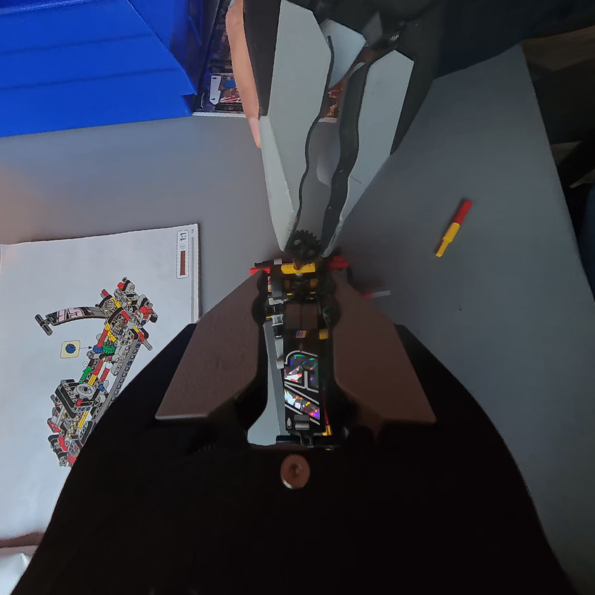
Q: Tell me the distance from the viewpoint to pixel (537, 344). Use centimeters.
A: around 19.5 cm
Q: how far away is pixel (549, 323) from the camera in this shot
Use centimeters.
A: around 19.8 cm
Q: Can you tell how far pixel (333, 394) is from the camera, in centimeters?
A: around 7.2 cm
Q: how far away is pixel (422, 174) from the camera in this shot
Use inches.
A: around 9.1 in
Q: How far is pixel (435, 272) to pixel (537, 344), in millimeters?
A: around 93 mm
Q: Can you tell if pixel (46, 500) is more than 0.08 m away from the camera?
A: yes
